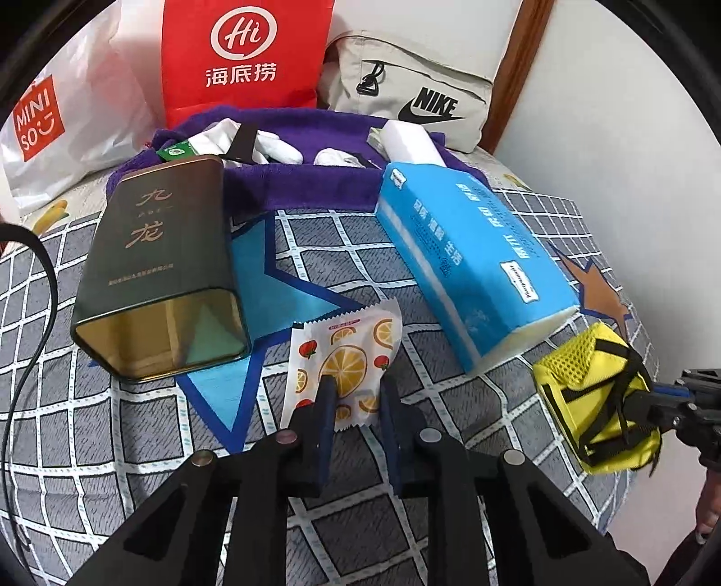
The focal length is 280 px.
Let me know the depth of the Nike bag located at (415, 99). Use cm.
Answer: I'd estimate 32.4 cm.
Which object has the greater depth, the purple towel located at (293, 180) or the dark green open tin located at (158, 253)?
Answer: the purple towel
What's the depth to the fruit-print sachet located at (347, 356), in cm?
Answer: That's 11.8 cm.
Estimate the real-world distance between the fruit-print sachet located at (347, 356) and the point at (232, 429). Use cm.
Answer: 6.5 cm or so.
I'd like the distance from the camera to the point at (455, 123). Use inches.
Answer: Somewhere near 14.7 in.
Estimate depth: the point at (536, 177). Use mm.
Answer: About 509 mm.
